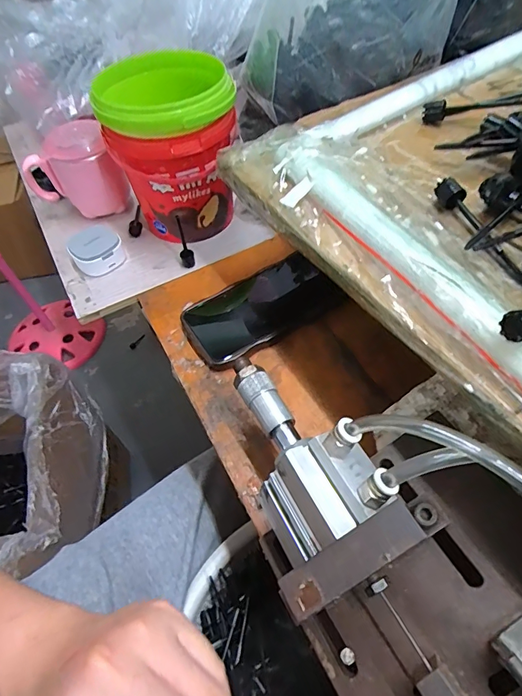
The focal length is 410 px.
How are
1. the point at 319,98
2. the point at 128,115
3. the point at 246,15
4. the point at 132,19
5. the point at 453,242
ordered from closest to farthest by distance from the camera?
the point at 453,242 < the point at 128,115 < the point at 319,98 < the point at 246,15 < the point at 132,19

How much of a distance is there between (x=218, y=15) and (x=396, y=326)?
0.448 metres

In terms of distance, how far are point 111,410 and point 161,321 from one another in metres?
0.859

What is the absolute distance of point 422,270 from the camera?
22.3 centimetres

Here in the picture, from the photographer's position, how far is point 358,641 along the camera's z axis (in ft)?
0.757

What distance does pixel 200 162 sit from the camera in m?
0.398

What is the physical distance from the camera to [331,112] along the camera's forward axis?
1.173 ft

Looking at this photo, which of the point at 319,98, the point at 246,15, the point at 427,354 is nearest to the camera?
the point at 427,354

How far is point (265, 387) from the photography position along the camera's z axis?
0.901 ft

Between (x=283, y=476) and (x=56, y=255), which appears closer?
(x=283, y=476)

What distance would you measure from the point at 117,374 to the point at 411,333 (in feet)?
3.821

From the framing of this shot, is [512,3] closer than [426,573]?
No

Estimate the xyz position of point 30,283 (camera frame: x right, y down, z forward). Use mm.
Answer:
(-866, -244, 1535)

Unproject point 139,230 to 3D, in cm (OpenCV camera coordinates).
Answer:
(-14.7, -14.2, 49.4)

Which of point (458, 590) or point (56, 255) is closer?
point (458, 590)

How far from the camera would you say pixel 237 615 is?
1.346 ft

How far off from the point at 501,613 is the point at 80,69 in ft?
2.183

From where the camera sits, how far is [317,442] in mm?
229

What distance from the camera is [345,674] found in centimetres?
22.7

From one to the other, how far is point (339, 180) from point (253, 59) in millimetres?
213

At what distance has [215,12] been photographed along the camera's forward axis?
458mm

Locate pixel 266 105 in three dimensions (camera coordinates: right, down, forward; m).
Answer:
(0.006, -0.253, 0.426)

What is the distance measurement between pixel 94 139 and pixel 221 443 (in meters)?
0.351
